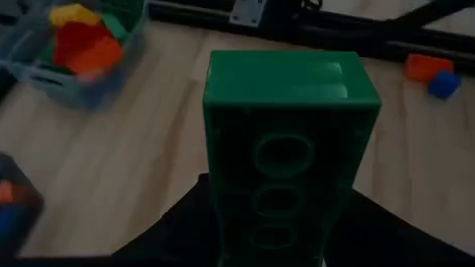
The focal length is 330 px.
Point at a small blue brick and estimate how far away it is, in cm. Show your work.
Position in the image: (446, 82)
Edges: (435, 96), (452, 74)
Size in the image = √((452 − 435)² + (96 − 74)²) = 28 px
Actual size ≈ 3.9 cm
Depth = focal length × actual size ÷ size in the image = 330 × 3.9 ÷ 28 = 46.0 cm
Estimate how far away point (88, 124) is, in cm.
45.2
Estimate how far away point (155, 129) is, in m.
0.450
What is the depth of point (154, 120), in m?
0.459
